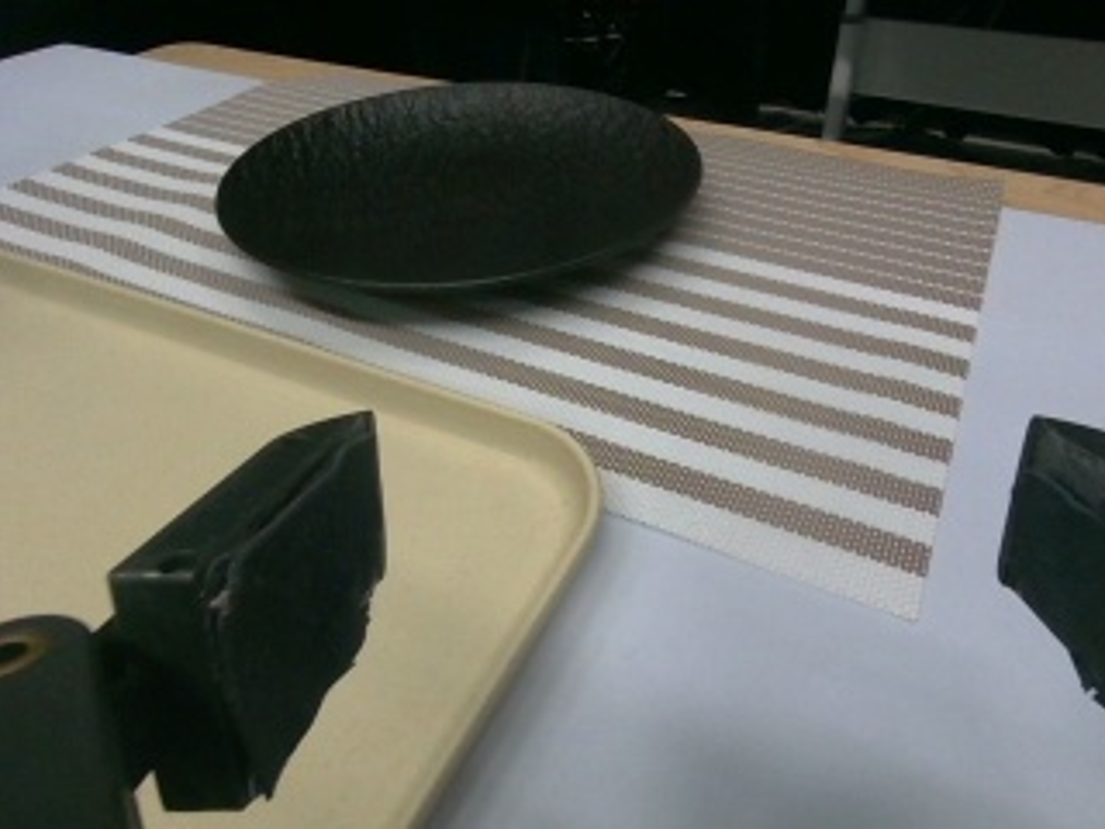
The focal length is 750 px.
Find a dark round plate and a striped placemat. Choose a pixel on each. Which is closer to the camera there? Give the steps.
Dark round plate: at (464, 184), depth ≈ 34.7 cm
Striped placemat: at (744, 360), depth ≈ 26.1 cm
Compare the depths: 26.1 < 34.7
Closer: striped placemat
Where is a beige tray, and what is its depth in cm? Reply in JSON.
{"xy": [81, 398], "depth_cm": 24.3}
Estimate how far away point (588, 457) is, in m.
0.225
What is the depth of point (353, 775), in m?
0.154
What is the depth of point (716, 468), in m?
0.223
